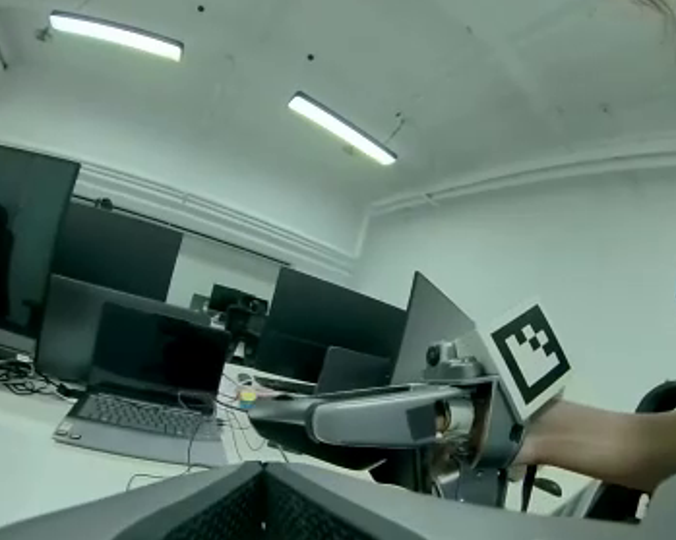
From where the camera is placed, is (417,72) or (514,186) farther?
(514,186)

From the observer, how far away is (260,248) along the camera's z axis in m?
3.68

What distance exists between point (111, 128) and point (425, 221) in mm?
3720

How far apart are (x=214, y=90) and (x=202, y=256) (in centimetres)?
198.1

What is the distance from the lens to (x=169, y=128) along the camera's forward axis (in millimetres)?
2876

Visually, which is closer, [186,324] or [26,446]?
[26,446]

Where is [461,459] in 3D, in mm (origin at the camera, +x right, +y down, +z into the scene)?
(93, 126, 179)

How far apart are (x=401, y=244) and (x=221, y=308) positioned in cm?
231.3

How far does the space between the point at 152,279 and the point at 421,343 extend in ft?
2.45

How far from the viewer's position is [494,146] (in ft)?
9.96

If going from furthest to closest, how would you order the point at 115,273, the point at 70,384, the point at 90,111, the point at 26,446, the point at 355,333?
the point at 90,111
the point at 355,333
the point at 115,273
the point at 70,384
the point at 26,446

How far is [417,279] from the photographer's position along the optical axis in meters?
0.62

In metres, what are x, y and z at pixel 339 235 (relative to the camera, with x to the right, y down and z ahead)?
(0.031, -0.473, 4.057)

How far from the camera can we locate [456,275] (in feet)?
9.91

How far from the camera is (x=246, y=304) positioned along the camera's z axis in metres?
3.31

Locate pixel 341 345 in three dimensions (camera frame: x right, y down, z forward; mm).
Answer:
(20, 268, 1035)

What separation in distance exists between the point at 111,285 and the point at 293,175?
326.9 centimetres

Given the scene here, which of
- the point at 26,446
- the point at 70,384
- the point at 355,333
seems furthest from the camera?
the point at 355,333

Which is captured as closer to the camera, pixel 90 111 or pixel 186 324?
pixel 186 324

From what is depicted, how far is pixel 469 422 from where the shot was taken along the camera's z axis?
17.6 centimetres

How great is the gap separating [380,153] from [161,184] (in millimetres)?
2244

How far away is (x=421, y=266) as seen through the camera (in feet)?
11.13

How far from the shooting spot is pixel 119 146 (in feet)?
8.49
